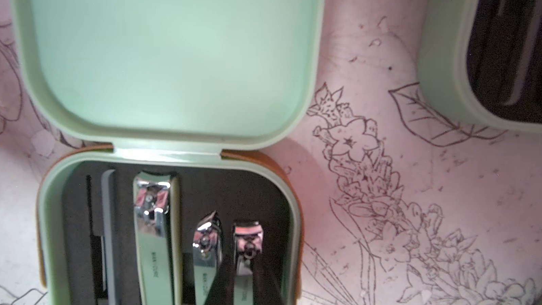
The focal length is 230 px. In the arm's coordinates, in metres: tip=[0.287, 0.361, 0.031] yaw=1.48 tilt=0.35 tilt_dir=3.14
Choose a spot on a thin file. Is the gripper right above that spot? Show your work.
Thin file: at (110, 238)
Where the gripper would land: (244, 259)
Offset right in the image ≈ -0.059 m
Offset up in the image ≈ 0.008 m
Image right, in the arm's axes = (cos(yaw), sin(yaw)) = (cos(1.48), sin(1.48)) = (0.091, 0.996)
Image up, in the arm's axes = (-sin(yaw), cos(yaw)) = (-0.996, 0.091)
Move = offset right × image right + offset up × image up = -0.059 × (0.091, 0.996) + 0.008 × (-0.996, 0.091) = (-0.013, -0.058) m
Goal = tip + move = (0.287, 0.361) + (-0.013, -0.058) = (0.274, 0.303) m
Length of the move = √((-0.013)² + (-0.058)²) = 0.059 m
Lined up (within 0.02 m)? 0.059 ≥ 0.02, so no
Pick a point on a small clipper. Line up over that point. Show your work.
Small clipper: at (248, 234)
Where the gripper would land: (244, 259)
Offset right in the image ≈ 0.002 m
Offset up in the image ≈ 0.010 m
Image right, in the arm's axes = (cos(yaw), sin(yaw)) = (cos(1.48), sin(1.48)) = (0.091, 0.996)
Image up, in the arm's axes = (-sin(yaw), cos(yaw)) = (-0.996, 0.091)
Move = offset right × image right + offset up × image up = 0.002 × (0.091, 0.996) + 0.010 × (-0.996, 0.091) = (-0.010, 0.003) m
Goal = tip + move = (0.287, 0.361) + (-0.010, 0.003) = (0.277, 0.364) m
Length of the move = √((-0.010)² + 0.003²) = 0.010 m
Lined up to begin with (within 0.02 m)? 0.010 < 0.02, so yes
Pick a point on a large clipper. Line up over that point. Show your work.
Large clipper: at (155, 256)
Where the gripper would land: (244, 259)
Offset right in the image ≈ -0.037 m
Offset up in the image ≈ 0.003 m
Image right, in the arm's axes = (cos(yaw), sin(yaw)) = (cos(1.48), sin(1.48)) = (0.091, 0.996)
Image up, in the arm's axes = (-sin(yaw), cos(yaw)) = (-0.996, 0.091)
Move = offset right × image right + offset up × image up = -0.037 × (0.091, 0.996) + 0.003 × (-0.996, 0.091) = (-0.006, -0.037) m
Goal = tip + move = (0.287, 0.361) + (-0.006, -0.037) = (0.281, 0.324) m
Length of the move = √((-0.006)² + (-0.037)²) = 0.037 m
Lined up to begin with (within 0.02 m)? 0.037 ≥ 0.02, so no
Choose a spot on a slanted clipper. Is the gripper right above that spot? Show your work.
Slanted clipper: at (204, 249)
Where the gripper would land: (244, 259)
Offset right in the image ≈ -0.016 m
Offset up in the image ≈ 0.005 m
Image right, in the arm's axes = (cos(yaw), sin(yaw)) = (cos(1.48), sin(1.48)) = (0.091, 0.996)
Image up, in the arm's axes = (-sin(yaw), cos(yaw)) = (-0.996, 0.091)
Move = offset right × image right + offset up × image up = -0.016 × (0.091, 0.996) + 0.005 × (-0.996, 0.091) = (-0.006, -0.015) m
Goal = tip + move = (0.287, 0.361) + (-0.006, -0.015) = (0.281, 0.346) m
Length of the move = √((-0.006)² + (-0.015)²) = 0.016 m
Lined up (within 0.02 m)? 0.016 < 0.02, so yes
